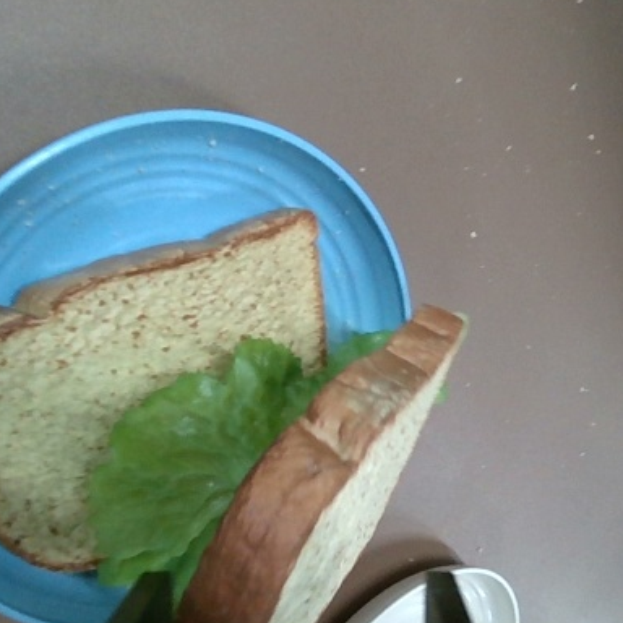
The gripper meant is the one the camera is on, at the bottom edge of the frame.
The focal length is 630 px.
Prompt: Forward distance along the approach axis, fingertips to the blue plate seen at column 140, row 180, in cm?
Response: Estimated 6.1 cm.

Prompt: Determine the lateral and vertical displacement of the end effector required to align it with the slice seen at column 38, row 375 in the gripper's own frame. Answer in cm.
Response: It's 8.4 cm left and 5.5 cm up in the gripper's frame.

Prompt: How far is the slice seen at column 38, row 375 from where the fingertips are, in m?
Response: roughly 0.106 m

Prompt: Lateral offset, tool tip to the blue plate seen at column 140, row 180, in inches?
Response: My estimate is 2.3 in left.

